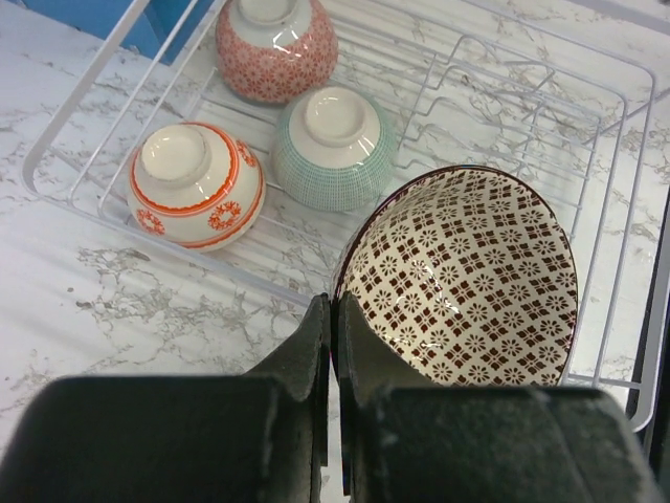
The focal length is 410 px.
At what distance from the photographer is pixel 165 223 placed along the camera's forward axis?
30.4cm

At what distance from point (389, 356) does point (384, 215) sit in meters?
0.075

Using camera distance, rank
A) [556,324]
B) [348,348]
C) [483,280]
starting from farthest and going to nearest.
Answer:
1. [483,280]
2. [556,324]
3. [348,348]

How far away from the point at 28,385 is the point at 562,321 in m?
0.379

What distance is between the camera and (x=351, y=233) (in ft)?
1.215

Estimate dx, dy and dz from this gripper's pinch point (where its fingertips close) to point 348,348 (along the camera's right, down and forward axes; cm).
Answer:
(0.3, 0.3, -5.5)

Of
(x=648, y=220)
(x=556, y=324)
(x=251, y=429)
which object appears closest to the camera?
(x=251, y=429)

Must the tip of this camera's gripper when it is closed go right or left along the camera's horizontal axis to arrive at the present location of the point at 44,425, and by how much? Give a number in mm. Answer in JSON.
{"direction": "left", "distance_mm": 22}

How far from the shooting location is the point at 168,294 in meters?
0.345

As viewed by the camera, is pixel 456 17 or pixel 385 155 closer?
pixel 385 155

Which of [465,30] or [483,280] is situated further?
[465,30]

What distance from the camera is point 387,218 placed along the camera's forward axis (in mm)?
170

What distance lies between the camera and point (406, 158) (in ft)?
1.291

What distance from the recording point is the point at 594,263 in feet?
1.225

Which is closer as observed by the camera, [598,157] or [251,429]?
[251,429]

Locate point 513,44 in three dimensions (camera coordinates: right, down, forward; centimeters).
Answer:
(18.7, -22.5, 44.0)

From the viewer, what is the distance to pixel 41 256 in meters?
0.347

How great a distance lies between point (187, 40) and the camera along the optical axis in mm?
415

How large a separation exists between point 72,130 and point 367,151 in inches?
11.11

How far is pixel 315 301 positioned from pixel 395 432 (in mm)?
102

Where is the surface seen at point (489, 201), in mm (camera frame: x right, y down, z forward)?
(63, -22, 175)

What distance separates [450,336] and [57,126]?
273 millimetres

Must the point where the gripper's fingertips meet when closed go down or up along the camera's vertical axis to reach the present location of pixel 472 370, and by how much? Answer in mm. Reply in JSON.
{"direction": "down", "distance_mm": 38}

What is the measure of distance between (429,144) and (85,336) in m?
0.350

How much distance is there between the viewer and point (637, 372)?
35.4 cm

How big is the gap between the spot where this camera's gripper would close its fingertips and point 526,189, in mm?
88

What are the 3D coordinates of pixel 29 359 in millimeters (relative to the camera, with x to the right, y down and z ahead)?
(-249, 86, 325)
